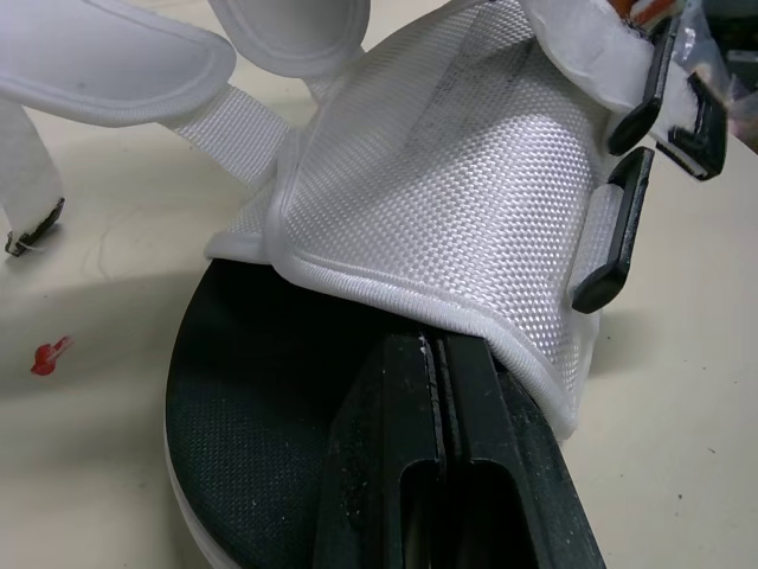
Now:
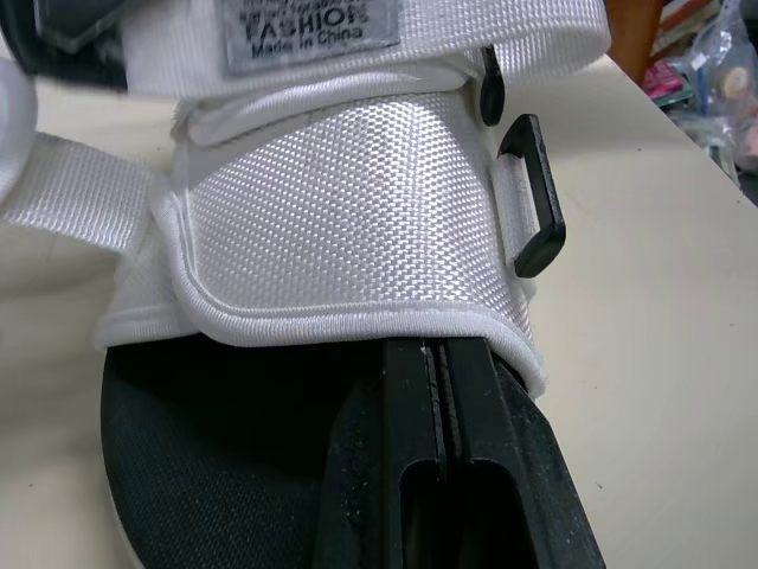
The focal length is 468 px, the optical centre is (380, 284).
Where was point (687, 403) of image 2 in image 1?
out of view
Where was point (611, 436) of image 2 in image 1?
[727, 409]
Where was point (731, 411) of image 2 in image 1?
out of view
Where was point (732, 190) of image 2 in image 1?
out of view
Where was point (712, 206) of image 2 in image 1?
out of view
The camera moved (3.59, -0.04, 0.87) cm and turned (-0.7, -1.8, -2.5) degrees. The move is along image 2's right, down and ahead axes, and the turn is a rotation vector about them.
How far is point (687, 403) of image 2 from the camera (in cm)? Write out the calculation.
Match in image 1: out of view, so can't triangulate
Depth ≈ 10.6 cm
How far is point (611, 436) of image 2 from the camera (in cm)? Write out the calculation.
Match in image 1: (727, 409)
Lens distortion: small
Corrected for the turn = (727, 409) rotated by (0.7, 1.8, 2.5) degrees = (743, 421)
Parallax in x = 743 - 611 = 132 px
Pixels from centre = 743 - 380 = 363 px
Depth = (focal length × move right - pixels from centre × move ahead) / parallax = (468 × 3.59 - 363 × 0.87) / 132 = (1680.12 - 315.81) / 132 = 1364.31 / 132 = 10.3 cm
